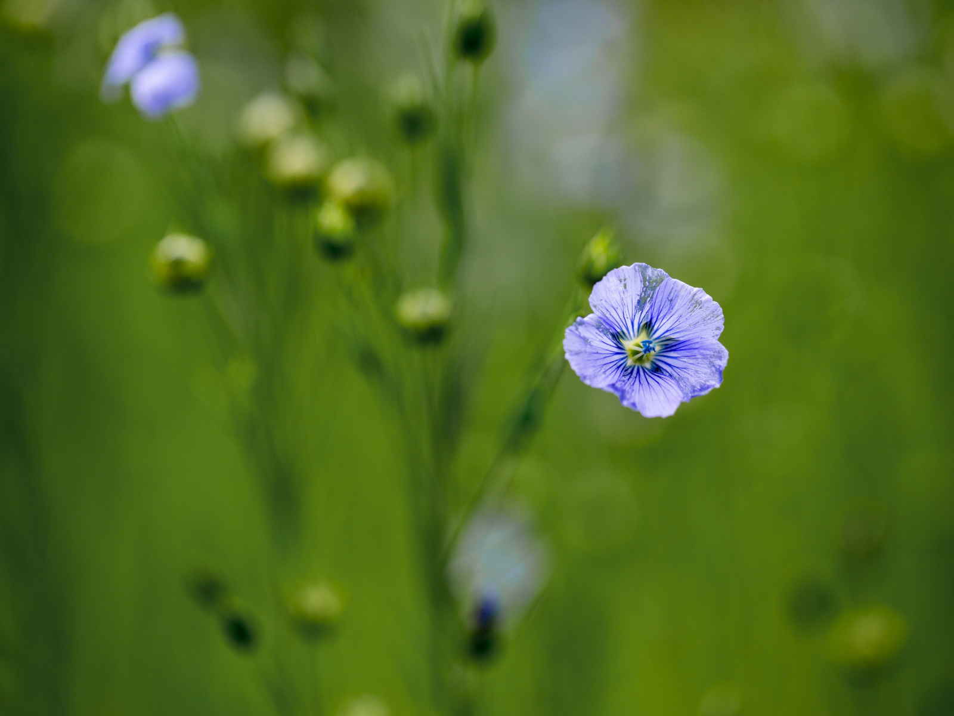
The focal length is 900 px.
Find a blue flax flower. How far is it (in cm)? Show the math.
Position in the image: (649, 340)
Edge pixels: (576, 319), (725, 363)
Size in pixels = √((725 - 576)² + (363 - 319)²) = 155 px
Physical size ≈ 2.2 cm
Depth = focal length × physical size / size in pixels = 900 × 2.2 / 155 = 12.8 cm
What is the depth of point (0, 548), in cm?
19.0
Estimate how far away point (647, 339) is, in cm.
13.6
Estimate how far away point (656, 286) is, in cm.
12.8
